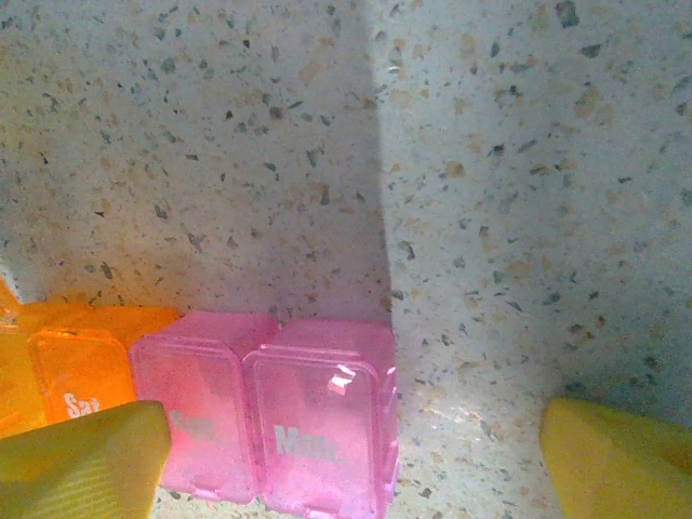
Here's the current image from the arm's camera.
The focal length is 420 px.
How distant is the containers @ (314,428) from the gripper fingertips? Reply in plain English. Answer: approx 0.5 inches
